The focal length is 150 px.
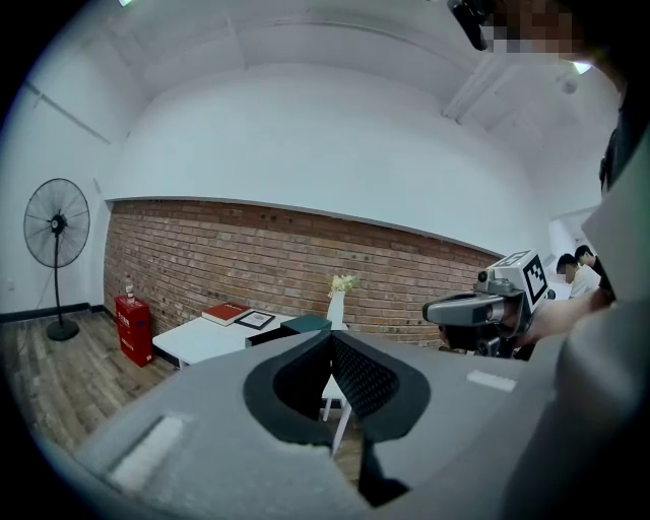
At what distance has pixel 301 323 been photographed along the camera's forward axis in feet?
2.356

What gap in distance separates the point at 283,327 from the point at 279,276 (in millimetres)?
385

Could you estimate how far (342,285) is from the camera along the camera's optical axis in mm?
822

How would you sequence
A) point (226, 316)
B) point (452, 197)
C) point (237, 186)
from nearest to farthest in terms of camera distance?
1. point (226, 316)
2. point (237, 186)
3. point (452, 197)

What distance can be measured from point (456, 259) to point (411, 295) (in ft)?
1.727

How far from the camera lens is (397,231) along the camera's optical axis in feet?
3.388

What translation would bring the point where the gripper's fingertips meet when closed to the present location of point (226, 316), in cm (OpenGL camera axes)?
(-52.0, -25.7, -56.9)

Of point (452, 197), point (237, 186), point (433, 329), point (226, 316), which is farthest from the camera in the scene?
point (433, 329)

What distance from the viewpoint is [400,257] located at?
1.024m

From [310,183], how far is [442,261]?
44.55 inches

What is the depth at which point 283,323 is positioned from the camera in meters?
0.683

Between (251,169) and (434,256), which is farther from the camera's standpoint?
(434,256)

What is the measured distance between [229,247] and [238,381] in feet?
3.697

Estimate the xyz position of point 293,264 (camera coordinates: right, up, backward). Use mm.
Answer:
(-218, -55, -982)

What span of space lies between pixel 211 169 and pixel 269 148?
0.438 metres

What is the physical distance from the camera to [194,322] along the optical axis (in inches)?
22.02

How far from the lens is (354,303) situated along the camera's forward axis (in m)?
0.989

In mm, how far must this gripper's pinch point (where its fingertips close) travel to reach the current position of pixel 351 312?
945

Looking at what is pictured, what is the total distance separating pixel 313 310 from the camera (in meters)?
0.970

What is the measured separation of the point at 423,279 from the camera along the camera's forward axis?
1.026 metres

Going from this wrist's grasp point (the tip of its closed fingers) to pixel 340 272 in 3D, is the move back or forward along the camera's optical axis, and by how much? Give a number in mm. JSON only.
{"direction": "forward", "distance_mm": 886}

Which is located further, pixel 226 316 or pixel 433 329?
pixel 433 329

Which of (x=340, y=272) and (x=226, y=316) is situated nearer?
(x=226, y=316)

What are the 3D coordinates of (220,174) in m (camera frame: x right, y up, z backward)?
(-0.713, 0.554, -0.843)

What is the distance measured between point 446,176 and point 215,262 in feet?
5.995

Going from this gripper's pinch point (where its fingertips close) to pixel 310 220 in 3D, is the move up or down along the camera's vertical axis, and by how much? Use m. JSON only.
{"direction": "up", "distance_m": 0.289}

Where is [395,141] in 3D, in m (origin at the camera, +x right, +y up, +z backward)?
(0.503, 0.838, -0.913)
